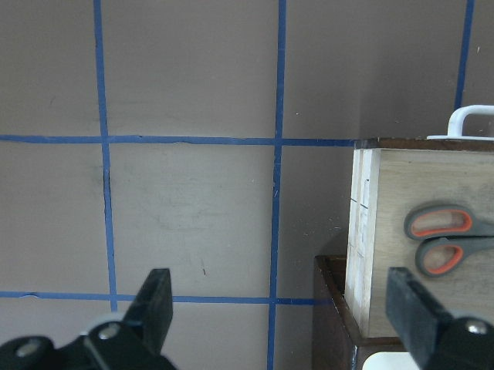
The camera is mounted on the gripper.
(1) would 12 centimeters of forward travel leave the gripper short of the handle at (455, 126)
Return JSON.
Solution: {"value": true}
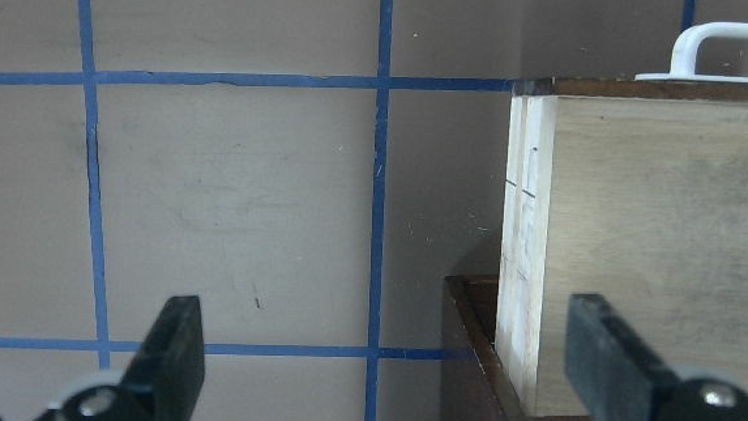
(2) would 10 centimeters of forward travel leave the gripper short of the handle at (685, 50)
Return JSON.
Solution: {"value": true}
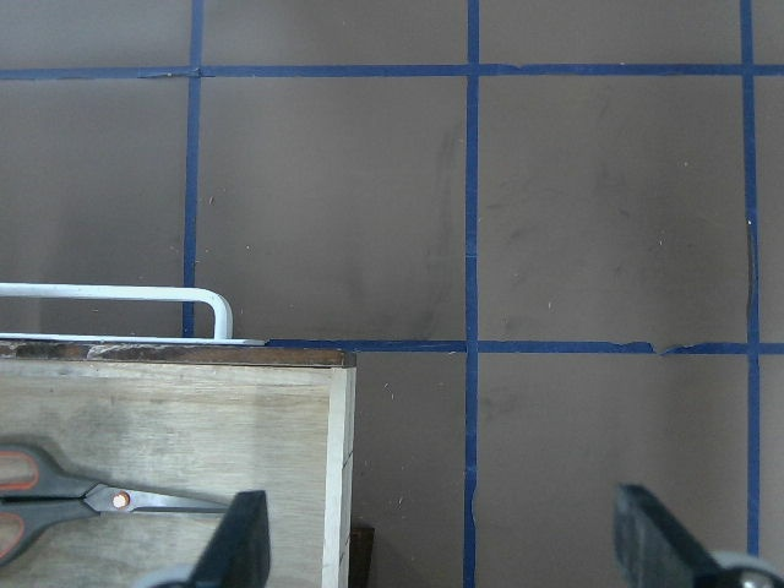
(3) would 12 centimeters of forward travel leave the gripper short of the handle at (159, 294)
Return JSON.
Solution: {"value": true}
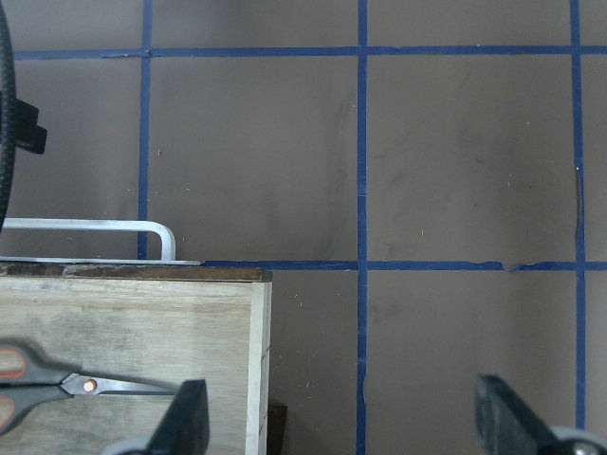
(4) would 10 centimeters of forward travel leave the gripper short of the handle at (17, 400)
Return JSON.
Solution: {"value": true}
